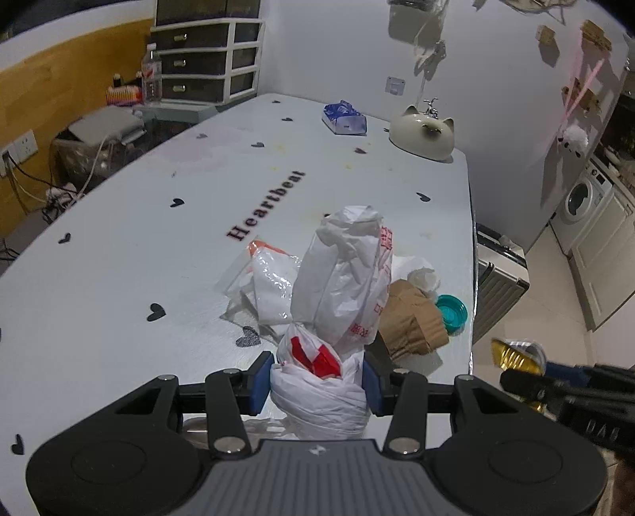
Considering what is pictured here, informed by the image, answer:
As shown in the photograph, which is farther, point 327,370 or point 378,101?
point 378,101

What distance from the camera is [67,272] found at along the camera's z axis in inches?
12.46

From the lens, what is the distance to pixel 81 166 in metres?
0.639

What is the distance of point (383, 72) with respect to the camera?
0.703 metres

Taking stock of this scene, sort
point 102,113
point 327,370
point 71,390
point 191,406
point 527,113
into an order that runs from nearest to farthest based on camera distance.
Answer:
point 191,406 < point 327,370 < point 71,390 < point 527,113 < point 102,113

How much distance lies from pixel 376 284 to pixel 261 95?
99.2cm

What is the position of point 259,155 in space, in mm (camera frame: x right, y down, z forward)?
(-118, -276, 558)

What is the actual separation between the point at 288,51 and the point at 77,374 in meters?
1.028

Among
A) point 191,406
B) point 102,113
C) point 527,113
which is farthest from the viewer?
point 102,113

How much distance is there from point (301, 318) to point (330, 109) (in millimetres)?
736

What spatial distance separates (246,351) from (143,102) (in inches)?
38.19

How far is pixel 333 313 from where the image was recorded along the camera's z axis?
136 mm

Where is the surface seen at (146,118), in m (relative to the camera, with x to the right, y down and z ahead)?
(-0.529, -0.533, 0.696)

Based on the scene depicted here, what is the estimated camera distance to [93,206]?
1.334ft

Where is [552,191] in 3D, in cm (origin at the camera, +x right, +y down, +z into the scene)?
(78.6, -32.8, 71.2)

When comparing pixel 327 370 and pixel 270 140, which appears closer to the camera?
pixel 327 370

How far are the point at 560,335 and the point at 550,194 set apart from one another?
1153 millimetres

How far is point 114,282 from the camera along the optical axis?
0.322 meters

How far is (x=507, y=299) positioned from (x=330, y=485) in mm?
997

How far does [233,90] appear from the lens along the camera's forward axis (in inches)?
29.99

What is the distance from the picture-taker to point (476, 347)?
1.239 m

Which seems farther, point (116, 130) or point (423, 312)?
point (116, 130)

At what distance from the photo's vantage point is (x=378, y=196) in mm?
518
